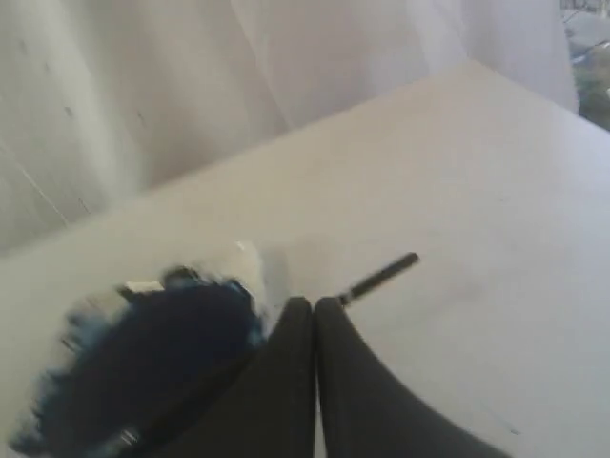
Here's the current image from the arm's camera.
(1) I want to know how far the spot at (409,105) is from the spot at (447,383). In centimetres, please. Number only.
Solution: 46.3
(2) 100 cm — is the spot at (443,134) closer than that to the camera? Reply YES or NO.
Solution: YES
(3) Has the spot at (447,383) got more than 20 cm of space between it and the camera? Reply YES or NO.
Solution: YES
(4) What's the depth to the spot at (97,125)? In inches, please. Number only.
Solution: 30.9
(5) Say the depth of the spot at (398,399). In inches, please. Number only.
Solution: 2.9
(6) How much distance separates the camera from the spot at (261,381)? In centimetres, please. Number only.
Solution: 8.1
